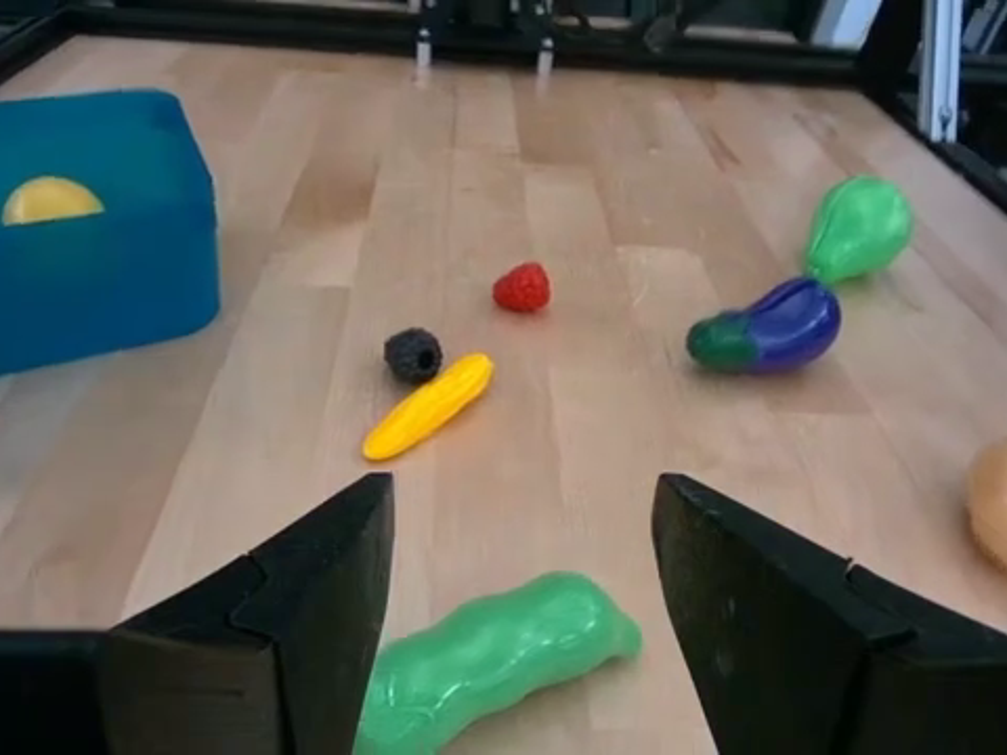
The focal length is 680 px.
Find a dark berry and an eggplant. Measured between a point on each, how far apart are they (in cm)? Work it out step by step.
Dark berry: pixel (412, 353), depth ≈ 27.4 cm
Eggplant: pixel (766, 336), depth ≈ 28.7 cm
Difference in the image plane ≈ 14.9 cm
Depth difference = 28.7 − 27.4 = 1.3 cm
Total distance = √(difference in the image plane² + depth difference²) = √(14.9² + 1.3²) = 15.0 cm
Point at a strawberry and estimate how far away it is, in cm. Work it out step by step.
Position in the image: (525, 284)
Edge pixels: (494, 287), (548, 287)
Span in the image = 548 − 494 = 54 px
Real span ≈ 2.6 cm
Depth = focal length × real span ÷ span in the image = 680 × 2.6 ÷ 54 = 32.7 cm
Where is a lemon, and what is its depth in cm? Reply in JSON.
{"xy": [49, 198], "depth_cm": 29.9}
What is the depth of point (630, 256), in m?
0.374
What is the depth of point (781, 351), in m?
0.288
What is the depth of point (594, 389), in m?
0.292
